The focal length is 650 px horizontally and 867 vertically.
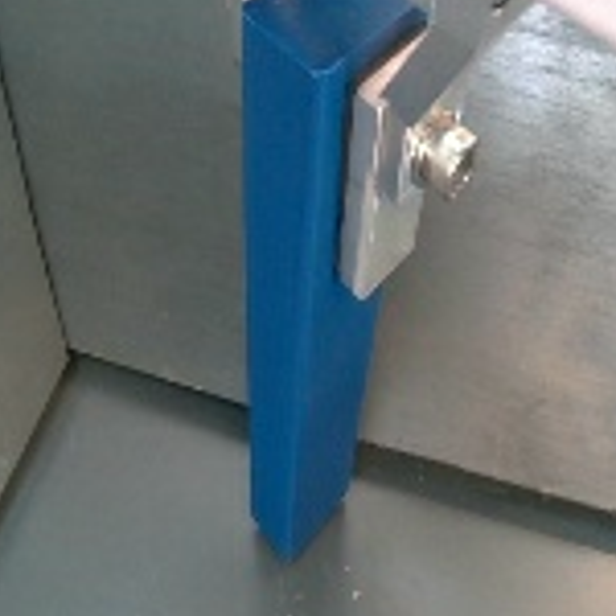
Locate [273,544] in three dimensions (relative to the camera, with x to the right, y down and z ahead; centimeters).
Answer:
(-1.2, 6.3, 22.6)

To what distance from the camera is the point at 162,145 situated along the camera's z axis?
257 mm

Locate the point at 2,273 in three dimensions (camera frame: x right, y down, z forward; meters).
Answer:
(-0.121, -0.010, 0.249)

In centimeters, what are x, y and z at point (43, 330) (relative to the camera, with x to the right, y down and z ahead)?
(-10.8, 0.7, 25.8)

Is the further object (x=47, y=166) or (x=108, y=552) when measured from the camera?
(x=47, y=166)

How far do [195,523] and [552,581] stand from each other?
0.423 ft

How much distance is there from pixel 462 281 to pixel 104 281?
0.463 feet

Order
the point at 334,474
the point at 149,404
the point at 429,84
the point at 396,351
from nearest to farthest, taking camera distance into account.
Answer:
the point at 429,84, the point at 334,474, the point at 396,351, the point at 149,404

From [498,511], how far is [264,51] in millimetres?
164

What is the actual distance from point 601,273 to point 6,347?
0.221 meters

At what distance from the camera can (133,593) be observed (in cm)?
22.1

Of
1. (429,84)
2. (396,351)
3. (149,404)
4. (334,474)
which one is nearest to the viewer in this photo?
(429,84)

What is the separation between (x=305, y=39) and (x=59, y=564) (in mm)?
171

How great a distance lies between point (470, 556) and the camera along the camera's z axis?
0.230 metres

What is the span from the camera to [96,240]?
10.31 inches

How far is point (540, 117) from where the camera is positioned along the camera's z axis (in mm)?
230

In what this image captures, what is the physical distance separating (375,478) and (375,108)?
144 mm

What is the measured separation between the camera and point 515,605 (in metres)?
0.220

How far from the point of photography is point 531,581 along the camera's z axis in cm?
22.5

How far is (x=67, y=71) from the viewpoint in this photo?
0.265m

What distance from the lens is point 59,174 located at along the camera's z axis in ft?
0.871

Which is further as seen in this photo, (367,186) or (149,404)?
(149,404)

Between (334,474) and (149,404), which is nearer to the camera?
(334,474)
